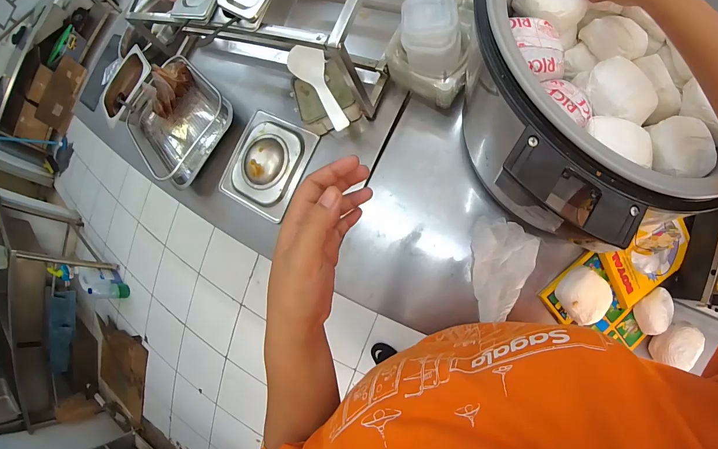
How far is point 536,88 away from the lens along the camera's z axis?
23.7 cm

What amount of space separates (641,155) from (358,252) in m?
0.43

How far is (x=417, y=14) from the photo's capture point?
0.43 m

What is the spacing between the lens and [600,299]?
16.83 inches

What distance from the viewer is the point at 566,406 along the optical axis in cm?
16.3

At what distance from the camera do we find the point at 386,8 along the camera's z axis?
628 mm

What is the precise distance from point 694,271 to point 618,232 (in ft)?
1.36

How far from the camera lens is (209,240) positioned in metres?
1.68

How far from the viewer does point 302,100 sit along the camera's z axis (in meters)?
0.58

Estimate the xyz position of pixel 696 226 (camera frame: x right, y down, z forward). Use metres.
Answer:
(0.570, 0.020, 0.410)

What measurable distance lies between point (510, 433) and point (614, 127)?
0.940 ft

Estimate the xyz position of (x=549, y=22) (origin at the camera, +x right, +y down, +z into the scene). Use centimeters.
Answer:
(19.5, -22.2, 30.2)

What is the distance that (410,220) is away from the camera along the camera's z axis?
1.858 feet

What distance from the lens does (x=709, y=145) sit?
226 millimetres

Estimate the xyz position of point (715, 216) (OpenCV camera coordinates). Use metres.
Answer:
(0.594, 0.004, 0.381)

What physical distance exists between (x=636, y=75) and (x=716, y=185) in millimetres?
144

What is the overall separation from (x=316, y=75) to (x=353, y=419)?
50.4 centimetres

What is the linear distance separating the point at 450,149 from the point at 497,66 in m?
0.33
